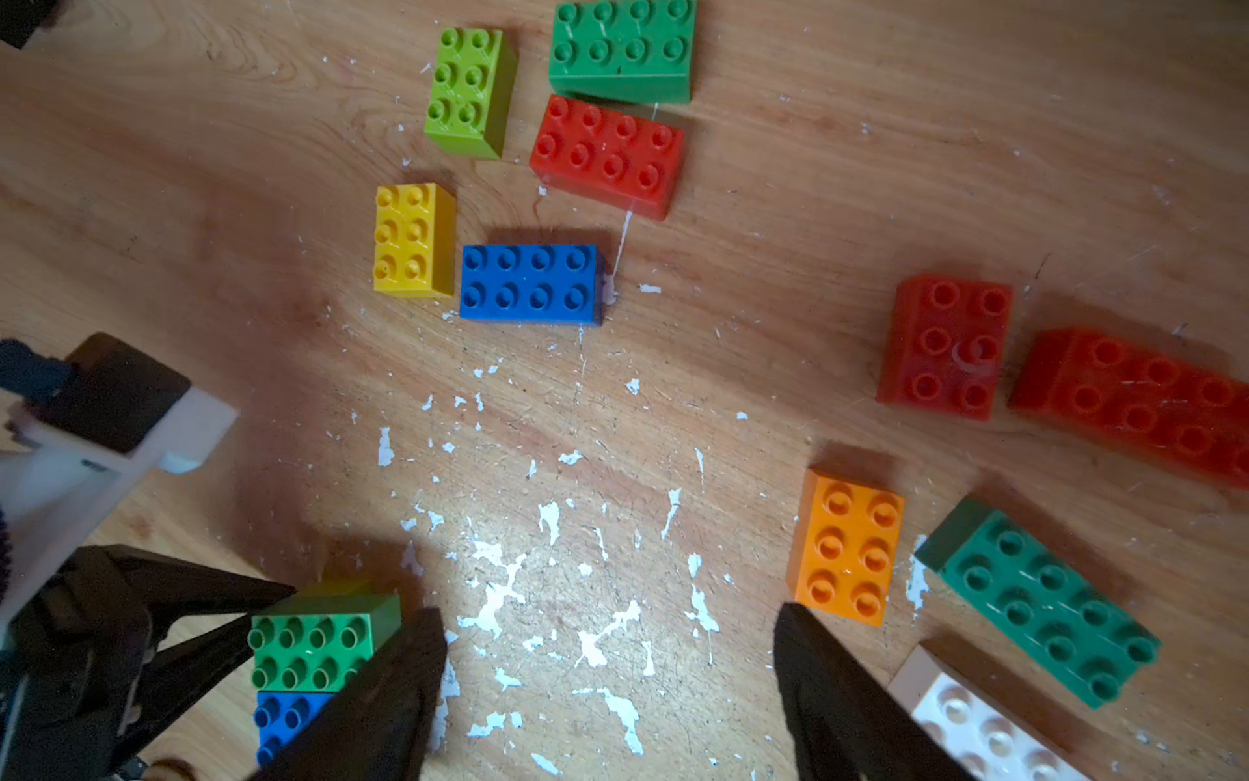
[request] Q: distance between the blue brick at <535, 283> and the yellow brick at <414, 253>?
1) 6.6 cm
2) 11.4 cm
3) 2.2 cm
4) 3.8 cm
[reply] 1
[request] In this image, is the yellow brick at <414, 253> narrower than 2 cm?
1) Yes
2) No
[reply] 2
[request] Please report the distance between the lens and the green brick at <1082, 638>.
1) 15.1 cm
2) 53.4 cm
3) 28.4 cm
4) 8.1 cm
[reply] 1
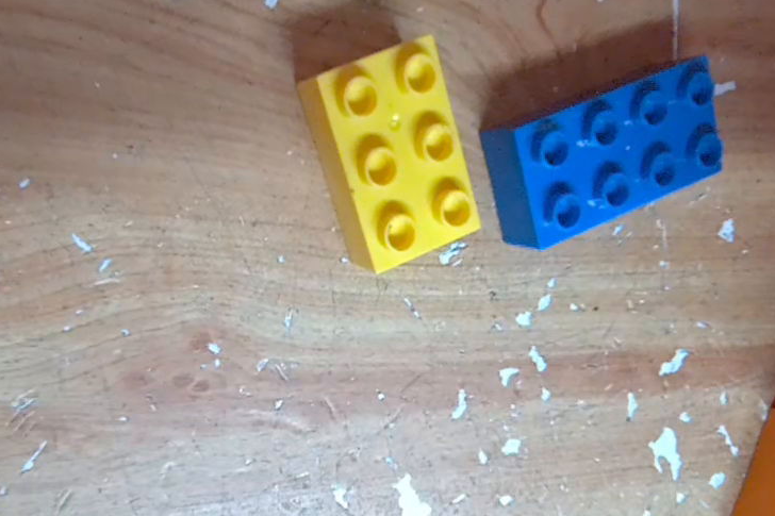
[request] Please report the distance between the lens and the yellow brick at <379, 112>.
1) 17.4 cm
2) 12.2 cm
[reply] 1
